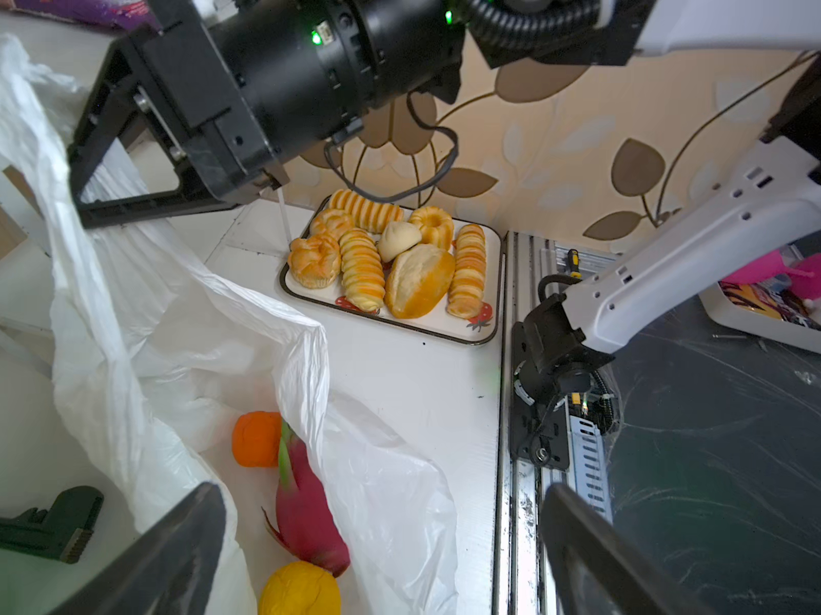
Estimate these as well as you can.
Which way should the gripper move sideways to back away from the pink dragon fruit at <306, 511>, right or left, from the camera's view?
Right
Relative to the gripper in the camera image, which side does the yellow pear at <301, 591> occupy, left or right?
Left
